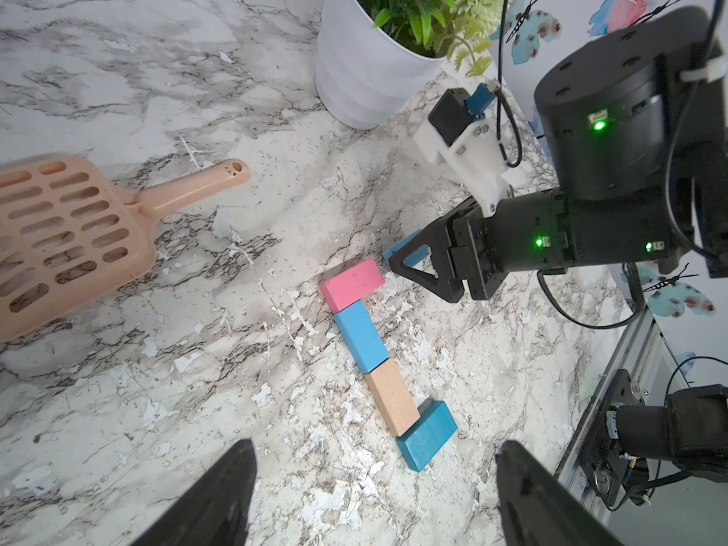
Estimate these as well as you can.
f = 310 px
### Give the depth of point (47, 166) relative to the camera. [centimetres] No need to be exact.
approximately 21 cm

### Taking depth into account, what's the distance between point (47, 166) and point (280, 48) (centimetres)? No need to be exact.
approximately 25 cm

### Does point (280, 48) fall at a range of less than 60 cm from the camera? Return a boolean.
true

